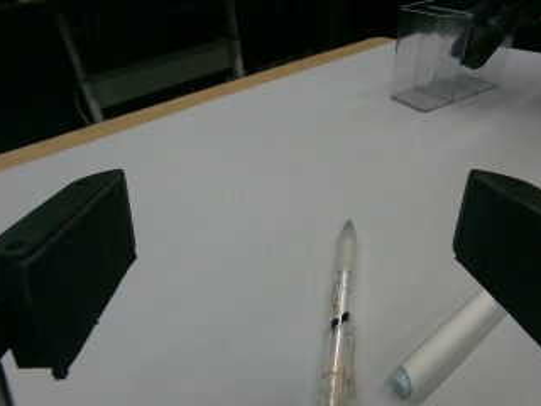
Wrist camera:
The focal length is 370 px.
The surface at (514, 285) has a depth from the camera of 77 millimetres.
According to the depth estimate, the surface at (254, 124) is 435 millimetres from the camera.
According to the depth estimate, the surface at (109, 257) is 81 millimetres from the camera.
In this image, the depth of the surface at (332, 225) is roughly 280 millimetres.
